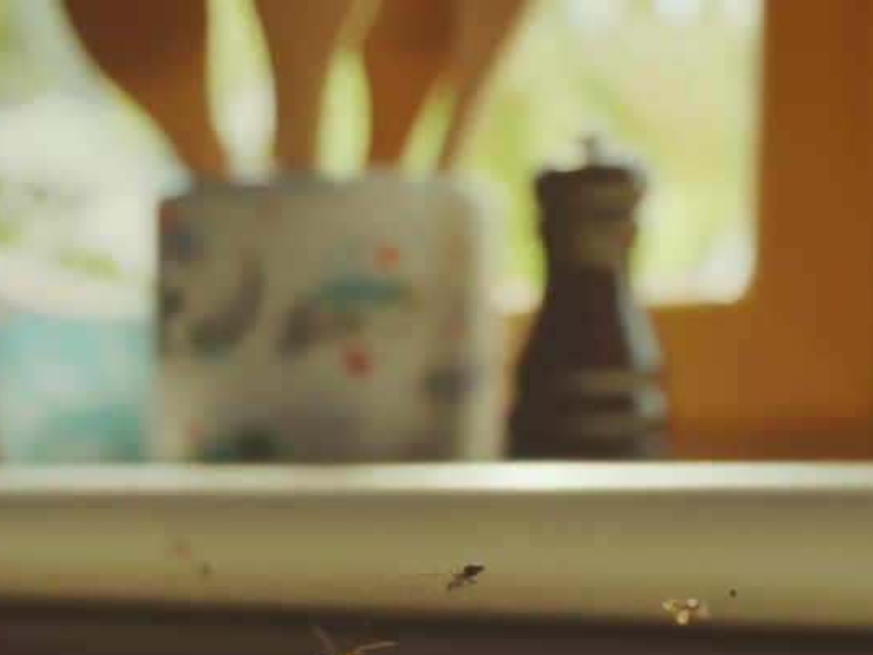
How long is the pepper grinder near [590, 323] in actual size (meters)?

Approximately 0.107 meters

Exceeds 0.05 meters in width: the patterned ceramic jar near [326, 323]? Write 1 for yes and 0 for no.

1

how far apart the pepper grinder near [590, 323] and the patterned ceramic jar near [326, 323]
Answer in meters.

Approximately 0.089 meters

Tell me how far into the scene the pepper grinder near [590, 323] sits, measured from the camera. Answer in meters.

Approximately 1.085 meters

